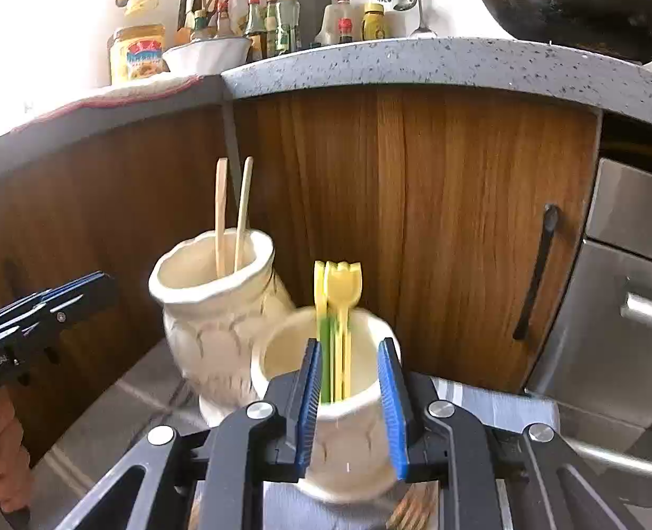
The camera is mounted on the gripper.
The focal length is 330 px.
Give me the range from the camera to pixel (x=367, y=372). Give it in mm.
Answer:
Depth: 184 millimeters.
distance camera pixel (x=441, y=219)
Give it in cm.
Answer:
I'd say 31.7 centimeters.
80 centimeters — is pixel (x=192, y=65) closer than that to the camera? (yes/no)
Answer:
yes
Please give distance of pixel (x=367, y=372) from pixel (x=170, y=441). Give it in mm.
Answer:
137 millimeters or so.
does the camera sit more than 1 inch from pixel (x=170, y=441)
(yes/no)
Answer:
yes
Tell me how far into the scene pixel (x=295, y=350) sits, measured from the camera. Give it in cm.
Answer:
19.3 centimeters, roughly.
